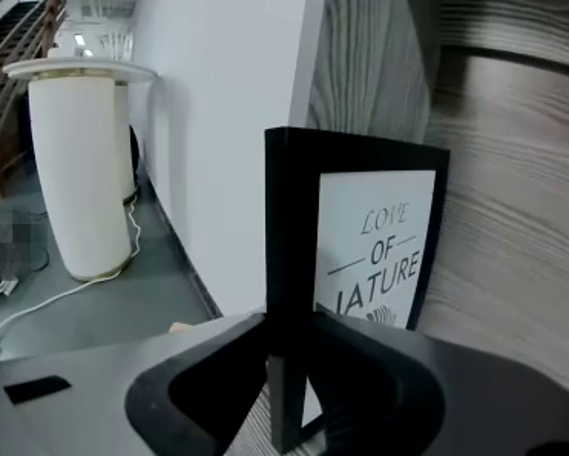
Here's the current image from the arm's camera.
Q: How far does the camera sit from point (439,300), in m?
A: Maybe 0.181 m.
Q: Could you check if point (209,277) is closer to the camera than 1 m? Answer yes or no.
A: yes
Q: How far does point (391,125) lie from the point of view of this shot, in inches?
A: Roughly 4.9 in.
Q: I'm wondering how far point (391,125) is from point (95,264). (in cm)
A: Somewhere around 99.4 cm.
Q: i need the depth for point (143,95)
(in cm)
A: Maybe 135.3 cm.
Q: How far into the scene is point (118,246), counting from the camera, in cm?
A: I'd say 79.2 cm.
